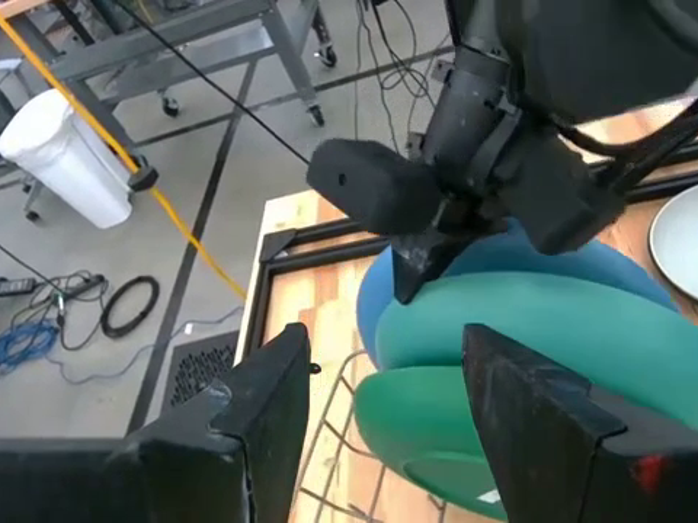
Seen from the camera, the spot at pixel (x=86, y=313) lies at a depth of 2.2m.
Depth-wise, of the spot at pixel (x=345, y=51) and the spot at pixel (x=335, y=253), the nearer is the spot at pixel (x=335, y=253).
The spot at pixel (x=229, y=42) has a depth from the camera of 2.3m.
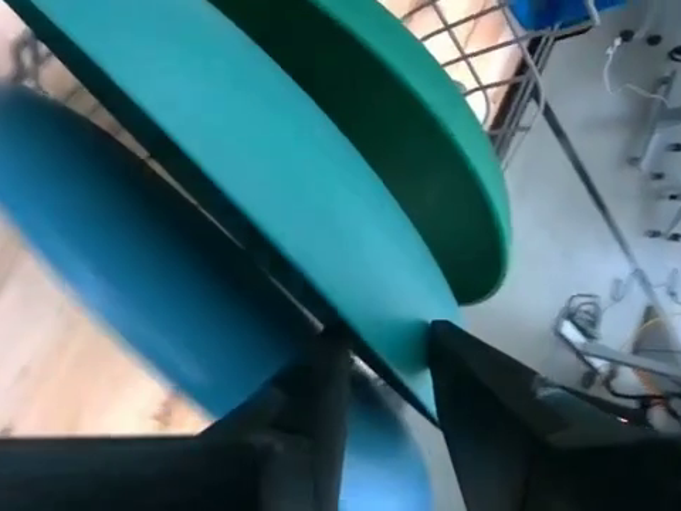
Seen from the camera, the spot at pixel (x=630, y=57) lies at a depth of 2.5m.
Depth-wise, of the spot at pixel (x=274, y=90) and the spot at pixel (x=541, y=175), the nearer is the spot at pixel (x=274, y=90).
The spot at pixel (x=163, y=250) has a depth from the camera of 0.1m.
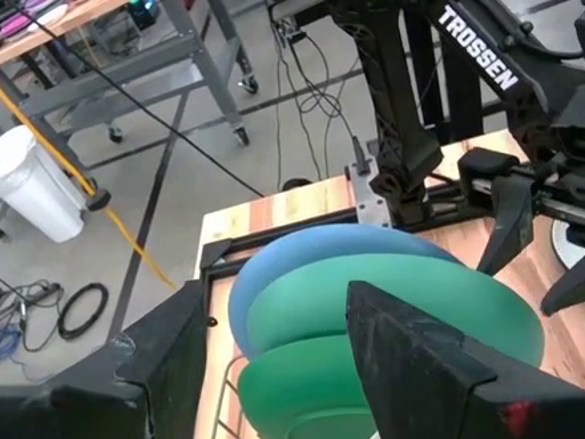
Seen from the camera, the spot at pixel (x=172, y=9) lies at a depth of 2.0m.
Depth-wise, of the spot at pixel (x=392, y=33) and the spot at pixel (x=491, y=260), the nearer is the spot at pixel (x=491, y=260).
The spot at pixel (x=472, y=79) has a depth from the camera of 1.1m.
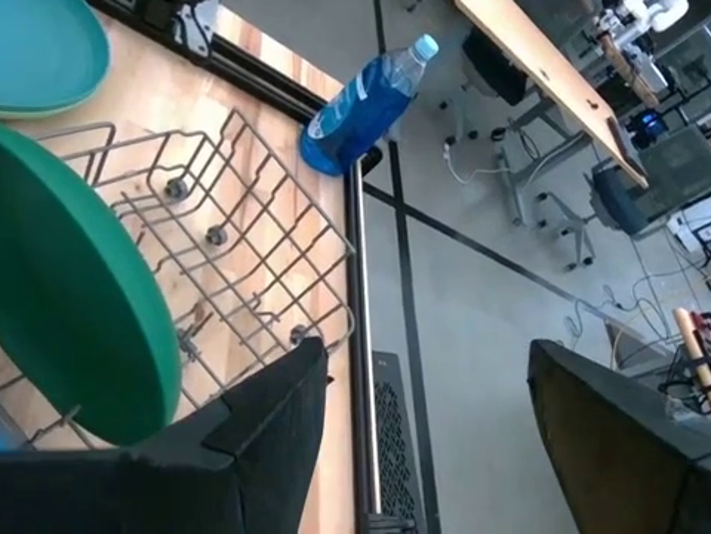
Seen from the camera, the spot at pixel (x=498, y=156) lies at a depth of 3.5m.
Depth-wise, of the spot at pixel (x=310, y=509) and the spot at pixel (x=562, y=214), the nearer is the spot at pixel (x=310, y=509).
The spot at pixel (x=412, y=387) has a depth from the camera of 1.9m.
